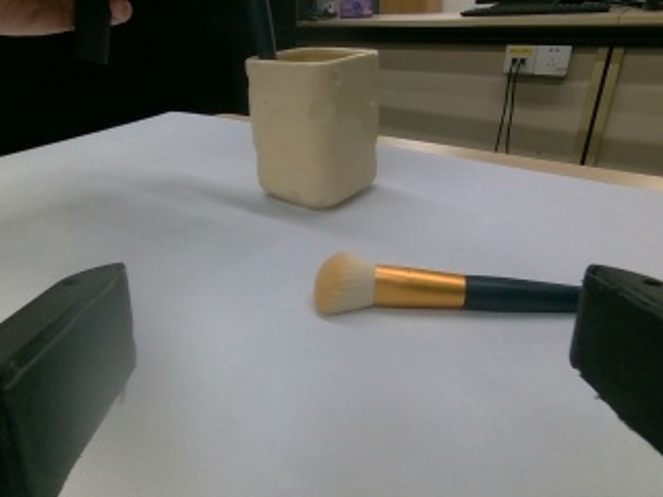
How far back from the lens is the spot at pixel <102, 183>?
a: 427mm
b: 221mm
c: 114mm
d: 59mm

a

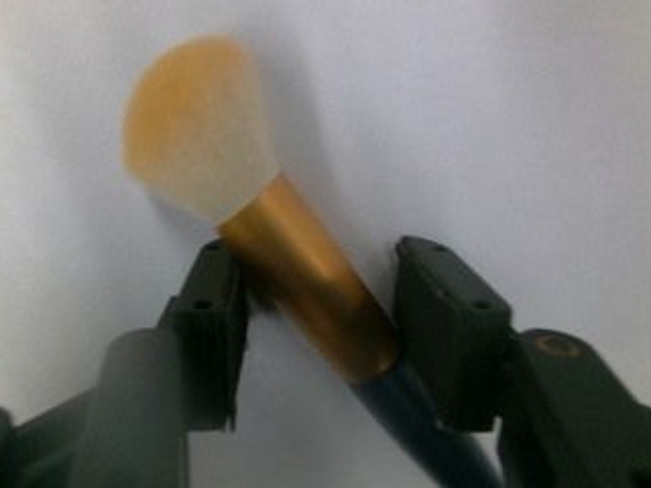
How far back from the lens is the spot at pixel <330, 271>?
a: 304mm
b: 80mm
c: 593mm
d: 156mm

b

